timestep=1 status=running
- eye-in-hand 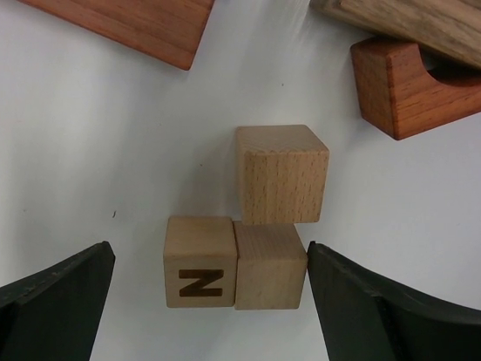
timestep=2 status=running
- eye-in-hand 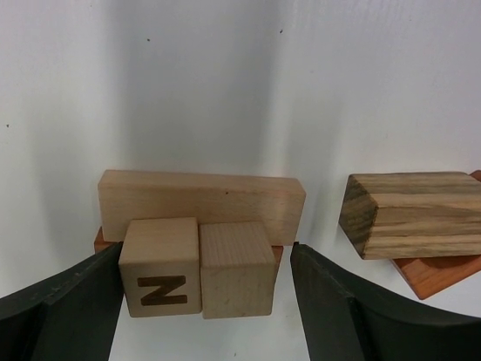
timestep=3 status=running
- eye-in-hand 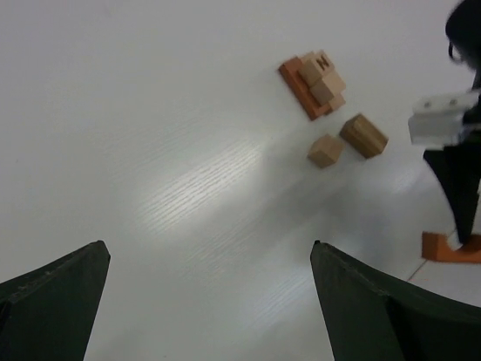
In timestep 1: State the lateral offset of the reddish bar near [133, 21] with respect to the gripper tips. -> 2 cm to the left
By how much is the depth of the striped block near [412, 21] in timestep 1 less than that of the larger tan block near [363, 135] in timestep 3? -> 38 cm
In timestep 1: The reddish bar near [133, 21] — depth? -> 11 cm
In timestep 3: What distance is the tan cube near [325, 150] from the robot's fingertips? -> 34 cm
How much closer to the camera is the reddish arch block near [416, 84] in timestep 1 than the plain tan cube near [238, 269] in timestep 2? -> 2 cm
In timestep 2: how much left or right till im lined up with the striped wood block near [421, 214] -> 9 cm to the right
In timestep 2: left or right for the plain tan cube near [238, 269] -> Right
